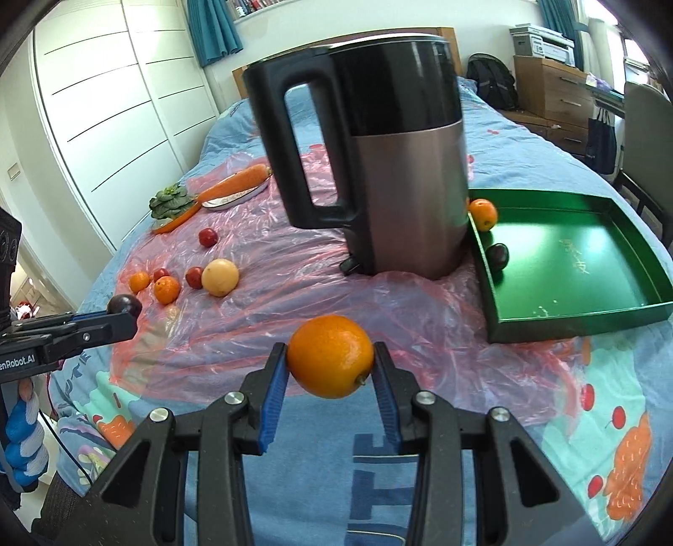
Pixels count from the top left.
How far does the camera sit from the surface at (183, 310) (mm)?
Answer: 322 millimeters
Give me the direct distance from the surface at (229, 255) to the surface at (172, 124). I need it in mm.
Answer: 1483 millimeters
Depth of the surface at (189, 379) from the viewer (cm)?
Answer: 23.6 centimeters
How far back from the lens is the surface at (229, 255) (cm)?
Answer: 37.4 centimeters
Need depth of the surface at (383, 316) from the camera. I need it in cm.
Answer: 22.2 centimeters
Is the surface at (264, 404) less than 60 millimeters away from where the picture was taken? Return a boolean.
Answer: false
